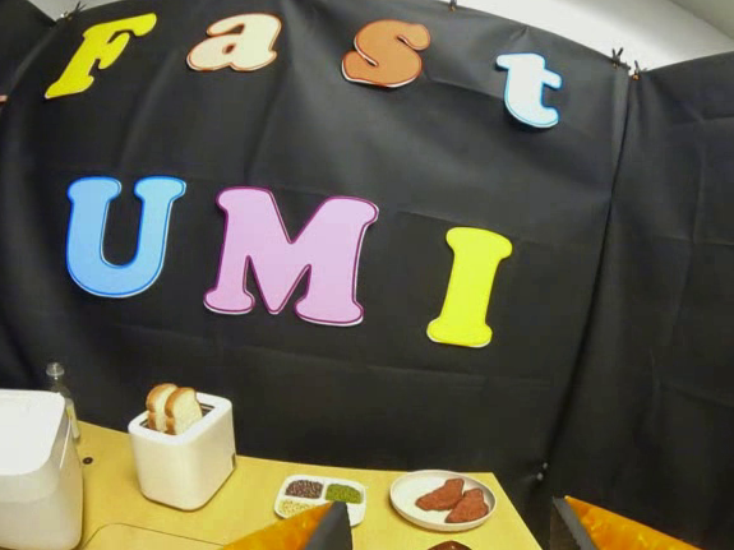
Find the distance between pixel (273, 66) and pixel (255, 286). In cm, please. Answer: approx. 60.7 cm
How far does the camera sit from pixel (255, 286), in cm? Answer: approx. 87.1 cm
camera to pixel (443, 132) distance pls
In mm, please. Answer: approx. 924 mm
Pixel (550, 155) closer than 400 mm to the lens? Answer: no
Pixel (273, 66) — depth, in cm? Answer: approx. 87.5 cm
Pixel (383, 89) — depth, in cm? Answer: approx. 91.2 cm
